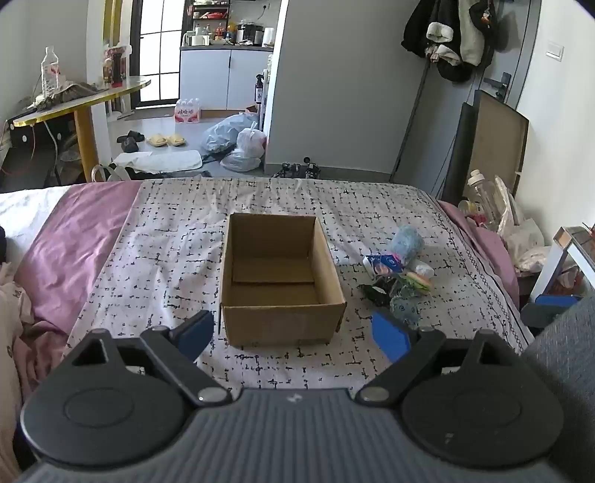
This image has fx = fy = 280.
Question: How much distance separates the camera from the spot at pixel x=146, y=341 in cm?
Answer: 8.0 cm

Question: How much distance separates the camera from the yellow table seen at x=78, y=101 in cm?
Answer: 56.6 cm

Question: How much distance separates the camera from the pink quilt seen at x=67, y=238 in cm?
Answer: 50.3 cm

